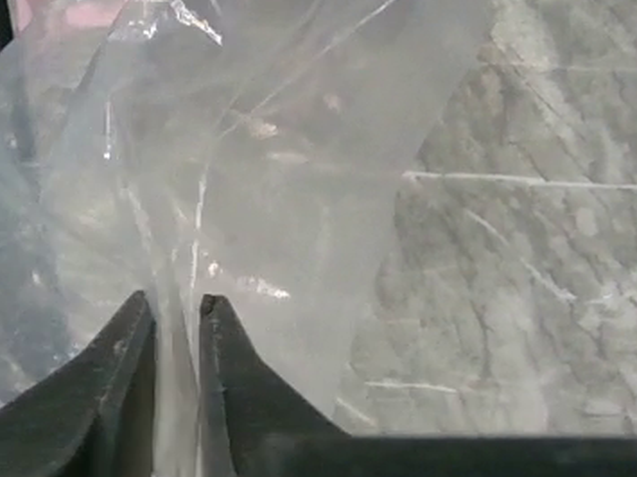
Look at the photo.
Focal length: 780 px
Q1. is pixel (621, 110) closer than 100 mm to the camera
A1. no

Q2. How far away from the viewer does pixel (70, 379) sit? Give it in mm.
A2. Looking through the camera, pixel (70, 379) is about 96 mm away.

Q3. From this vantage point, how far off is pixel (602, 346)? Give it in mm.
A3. Looking through the camera, pixel (602, 346) is about 272 mm away.

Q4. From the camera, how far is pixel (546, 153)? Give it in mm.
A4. Pixel (546, 153) is at a depth of 281 mm.

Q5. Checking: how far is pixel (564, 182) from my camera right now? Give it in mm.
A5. The estimated depth of pixel (564, 182) from the camera is 278 mm.

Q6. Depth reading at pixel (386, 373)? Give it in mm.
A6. The distance between the lens and pixel (386, 373) is 288 mm.

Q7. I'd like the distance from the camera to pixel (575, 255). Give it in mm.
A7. The range from the camera to pixel (575, 255) is 276 mm.

